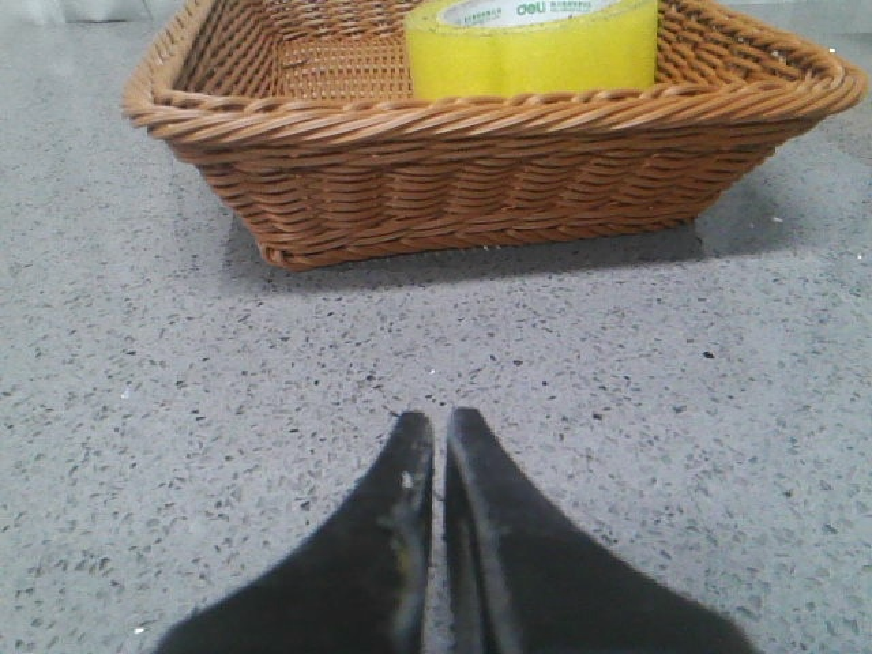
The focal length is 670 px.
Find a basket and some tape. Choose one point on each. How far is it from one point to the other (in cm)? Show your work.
Basket: at (477, 162), depth ~ 20.7 cm
Tape: at (534, 48), depth ~ 25.9 cm
Gap across the image ~ 6.0 cm
Depth gap = 25.9 - 20.7 = 5.2 cm
Straight-line distance = sqrt(gap across the image**2 + depth gap**2) = sqrt(6.0**2 + 5.2**2) = 7.9 cm
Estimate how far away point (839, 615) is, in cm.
14.0
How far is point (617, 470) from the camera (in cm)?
17.1
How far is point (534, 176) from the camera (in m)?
0.219
